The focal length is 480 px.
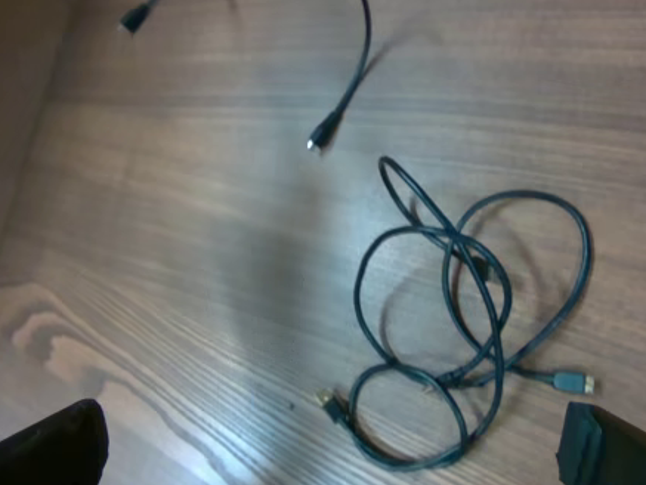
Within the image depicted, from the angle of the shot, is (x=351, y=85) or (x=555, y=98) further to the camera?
(x=351, y=85)

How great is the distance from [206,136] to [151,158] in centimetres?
9.4

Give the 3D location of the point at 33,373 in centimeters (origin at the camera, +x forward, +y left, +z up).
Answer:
(67.9, 40.5, -18.4)

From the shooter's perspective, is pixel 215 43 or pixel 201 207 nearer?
pixel 201 207

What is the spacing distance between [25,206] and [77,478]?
801mm

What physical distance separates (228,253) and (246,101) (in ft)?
0.58

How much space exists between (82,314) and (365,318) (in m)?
0.42

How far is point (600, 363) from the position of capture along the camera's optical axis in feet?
1.11

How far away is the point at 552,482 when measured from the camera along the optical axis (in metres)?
0.34

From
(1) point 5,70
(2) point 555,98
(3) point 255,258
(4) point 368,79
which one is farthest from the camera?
(1) point 5,70

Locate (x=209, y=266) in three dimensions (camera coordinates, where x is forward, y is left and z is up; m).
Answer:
(0.545, 0.127, -0.028)

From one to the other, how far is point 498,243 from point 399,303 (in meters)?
0.10

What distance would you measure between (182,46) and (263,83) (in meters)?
0.16

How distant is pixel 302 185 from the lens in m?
0.50

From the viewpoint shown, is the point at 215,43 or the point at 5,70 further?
the point at 5,70

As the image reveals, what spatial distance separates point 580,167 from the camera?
367 millimetres

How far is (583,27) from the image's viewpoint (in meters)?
0.38

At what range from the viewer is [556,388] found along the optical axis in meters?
0.34

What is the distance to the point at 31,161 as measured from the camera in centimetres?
77.3

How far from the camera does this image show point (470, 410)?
37.8 cm

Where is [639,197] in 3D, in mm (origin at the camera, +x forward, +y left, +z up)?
(343, -234, 33)

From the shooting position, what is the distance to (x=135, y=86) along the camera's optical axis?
67.2 cm

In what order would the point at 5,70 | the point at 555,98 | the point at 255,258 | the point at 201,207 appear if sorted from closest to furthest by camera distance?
the point at 555,98 → the point at 255,258 → the point at 201,207 → the point at 5,70
